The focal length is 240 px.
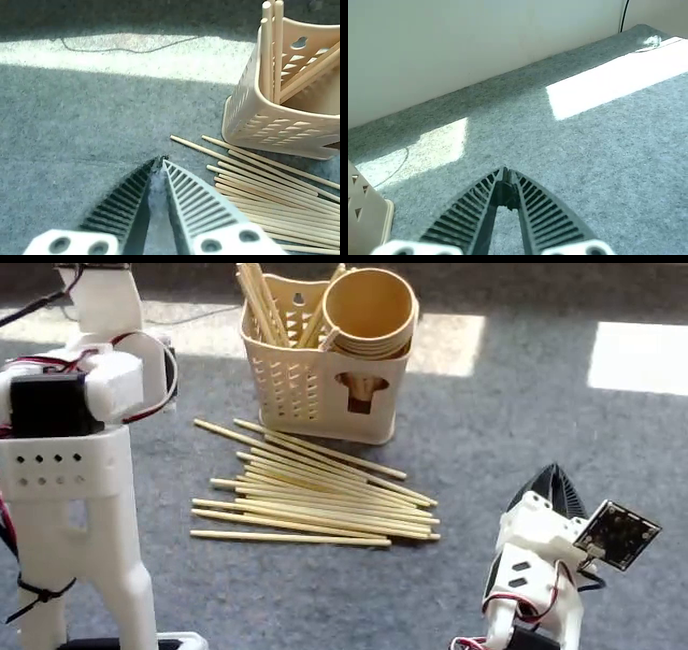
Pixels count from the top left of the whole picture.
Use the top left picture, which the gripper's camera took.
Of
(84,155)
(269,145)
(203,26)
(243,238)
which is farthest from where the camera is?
(203,26)

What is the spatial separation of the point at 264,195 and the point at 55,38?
375 mm

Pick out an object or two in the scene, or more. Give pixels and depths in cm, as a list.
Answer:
- loose chopsticks (255, 183): 29.6 cm

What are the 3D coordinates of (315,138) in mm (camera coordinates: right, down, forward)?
(133, 10, 221)

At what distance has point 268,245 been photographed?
2.81 inches

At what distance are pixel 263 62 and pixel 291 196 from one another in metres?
0.192

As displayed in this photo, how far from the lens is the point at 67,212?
30.1cm

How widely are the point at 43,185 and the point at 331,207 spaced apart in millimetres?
356

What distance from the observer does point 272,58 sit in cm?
17.3

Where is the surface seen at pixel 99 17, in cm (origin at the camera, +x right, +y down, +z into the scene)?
(-11.1, -17.2, 37.8)

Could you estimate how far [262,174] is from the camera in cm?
29.9

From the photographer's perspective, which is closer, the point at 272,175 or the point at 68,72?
the point at 272,175

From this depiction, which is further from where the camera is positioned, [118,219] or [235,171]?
[235,171]

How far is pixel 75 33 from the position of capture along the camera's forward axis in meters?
0.373

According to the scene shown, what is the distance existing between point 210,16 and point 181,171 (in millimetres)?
318

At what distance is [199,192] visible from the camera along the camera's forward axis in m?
0.102

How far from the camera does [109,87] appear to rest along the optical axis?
34.5cm

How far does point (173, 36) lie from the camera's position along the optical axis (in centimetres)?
36.2
